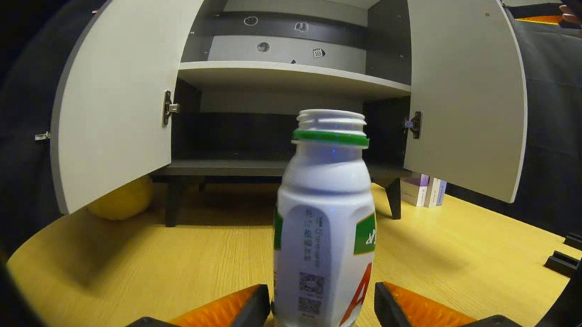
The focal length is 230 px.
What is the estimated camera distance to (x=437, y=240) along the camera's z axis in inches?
13.66

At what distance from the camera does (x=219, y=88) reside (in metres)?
0.53

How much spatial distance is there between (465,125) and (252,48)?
623mm

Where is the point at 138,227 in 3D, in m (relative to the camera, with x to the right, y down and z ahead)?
(-0.319, 0.136, 0.369)

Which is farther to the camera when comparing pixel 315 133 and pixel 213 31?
pixel 213 31

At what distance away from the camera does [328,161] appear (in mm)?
100

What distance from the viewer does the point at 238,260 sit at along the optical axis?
0.30 m

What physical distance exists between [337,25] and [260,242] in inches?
30.50

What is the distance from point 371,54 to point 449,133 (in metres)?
0.47

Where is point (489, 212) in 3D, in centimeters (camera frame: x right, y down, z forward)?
(62.0, 16.4, 49.2)

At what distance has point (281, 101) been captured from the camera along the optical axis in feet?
2.07

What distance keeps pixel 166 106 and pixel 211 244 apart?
0.882 feet

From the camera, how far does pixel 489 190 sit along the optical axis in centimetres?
22.7

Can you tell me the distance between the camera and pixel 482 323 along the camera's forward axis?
4.5cm

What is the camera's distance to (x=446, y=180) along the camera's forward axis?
31.4 centimetres

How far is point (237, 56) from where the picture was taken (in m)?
0.61

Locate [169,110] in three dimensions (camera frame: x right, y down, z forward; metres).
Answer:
(-0.205, -0.104, 0.332)

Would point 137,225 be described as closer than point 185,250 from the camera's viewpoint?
No

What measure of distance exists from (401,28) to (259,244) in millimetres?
672

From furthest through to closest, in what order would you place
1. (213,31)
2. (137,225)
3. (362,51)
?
(362,51) > (213,31) > (137,225)

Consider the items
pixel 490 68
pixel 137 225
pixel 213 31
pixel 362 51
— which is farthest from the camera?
pixel 362 51

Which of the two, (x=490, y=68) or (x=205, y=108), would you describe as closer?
(x=490, y=68)

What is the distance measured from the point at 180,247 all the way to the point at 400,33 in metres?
0.74
